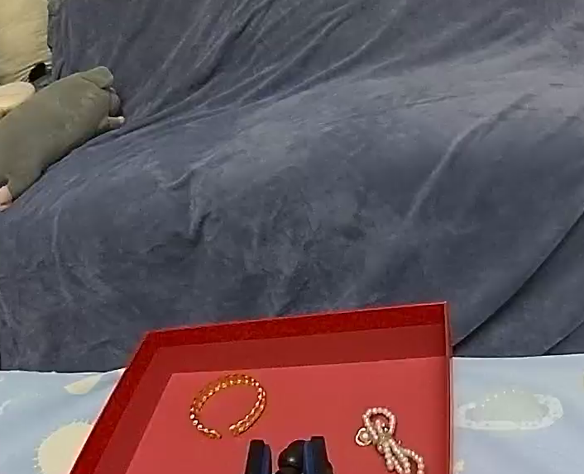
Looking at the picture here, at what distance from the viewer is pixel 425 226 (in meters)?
0.716

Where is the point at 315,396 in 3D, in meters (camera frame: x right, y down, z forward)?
(0.017, 0.113, 0.349)

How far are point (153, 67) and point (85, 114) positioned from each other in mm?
239

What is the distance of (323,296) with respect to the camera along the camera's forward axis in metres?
0.812

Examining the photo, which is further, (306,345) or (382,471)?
(306,345)

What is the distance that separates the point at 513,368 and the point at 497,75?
2.092 feet

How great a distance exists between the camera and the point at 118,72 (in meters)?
1.351

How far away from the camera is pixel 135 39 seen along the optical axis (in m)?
1.334

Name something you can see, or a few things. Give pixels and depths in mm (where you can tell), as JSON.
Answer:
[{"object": "gold twisted bangle", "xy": [228, 405]}, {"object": "red tray", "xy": [153, 446], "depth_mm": 351}]

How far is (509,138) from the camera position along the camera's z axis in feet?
2.170

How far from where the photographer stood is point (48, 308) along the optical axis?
3.339 ft

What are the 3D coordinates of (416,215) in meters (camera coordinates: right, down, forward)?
(0.177, -0.034, 0.717)

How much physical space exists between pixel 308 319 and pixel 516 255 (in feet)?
1.466

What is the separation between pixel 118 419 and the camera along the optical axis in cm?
34.2

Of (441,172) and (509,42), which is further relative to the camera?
(509,42)

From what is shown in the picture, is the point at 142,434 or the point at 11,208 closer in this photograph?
the point at 142,434

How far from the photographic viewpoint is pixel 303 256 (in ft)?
2.612

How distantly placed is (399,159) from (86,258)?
0.611 meters
